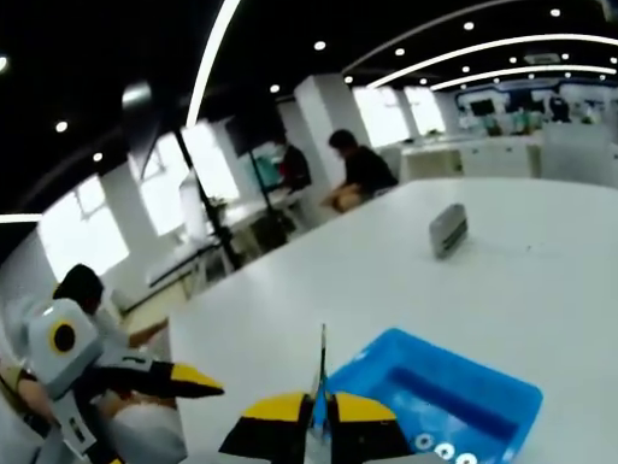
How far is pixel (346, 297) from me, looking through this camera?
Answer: ~0.419 meters
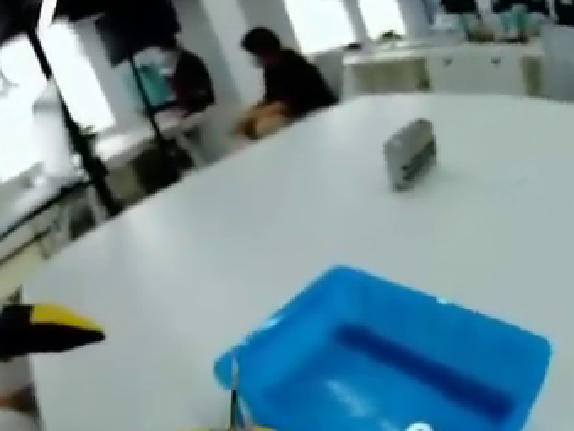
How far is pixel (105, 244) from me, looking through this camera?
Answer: ~0.584 meters
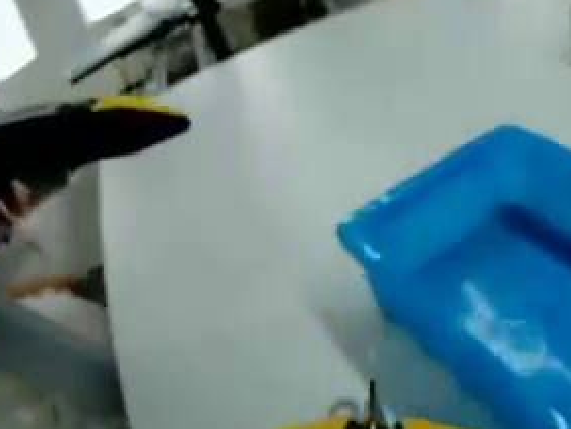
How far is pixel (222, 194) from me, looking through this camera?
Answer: ~0.369 meters
